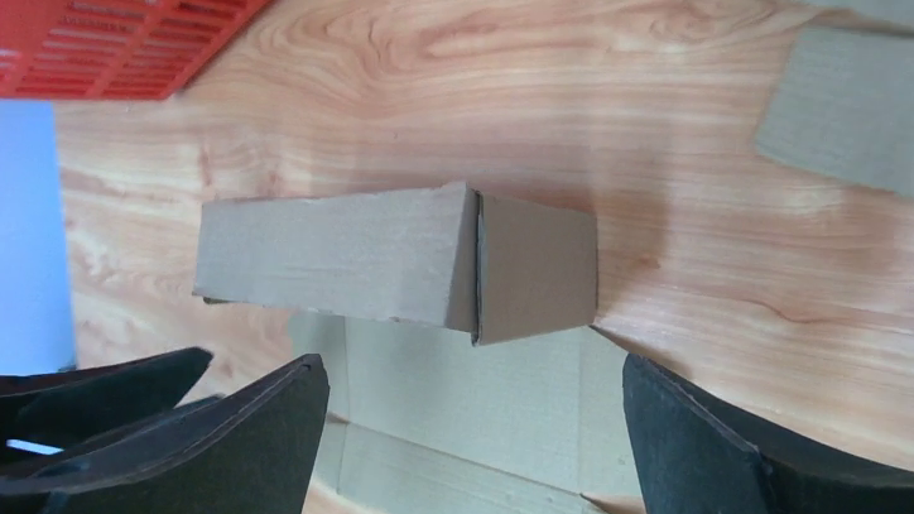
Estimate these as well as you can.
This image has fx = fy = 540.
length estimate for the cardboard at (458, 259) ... 20.0 centimeters
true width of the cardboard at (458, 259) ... 4.6 centimeters
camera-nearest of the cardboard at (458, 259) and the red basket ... the cardboard
